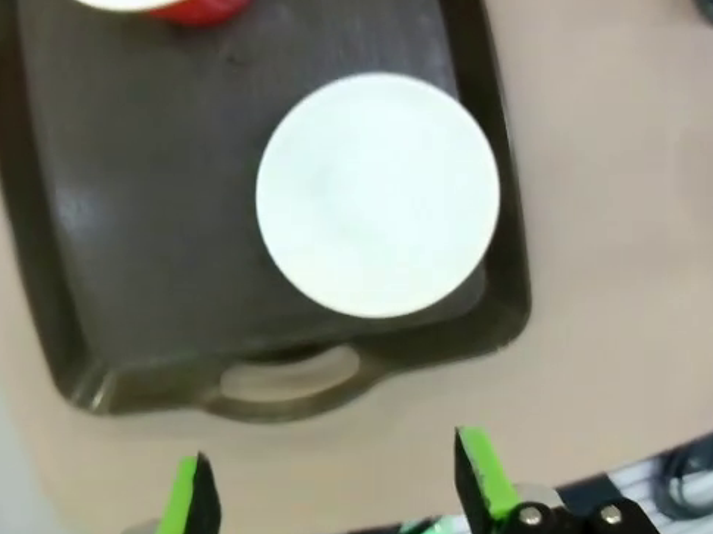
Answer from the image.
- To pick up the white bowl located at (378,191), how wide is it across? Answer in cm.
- 11.3 cm
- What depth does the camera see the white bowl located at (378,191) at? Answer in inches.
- 9.5 in
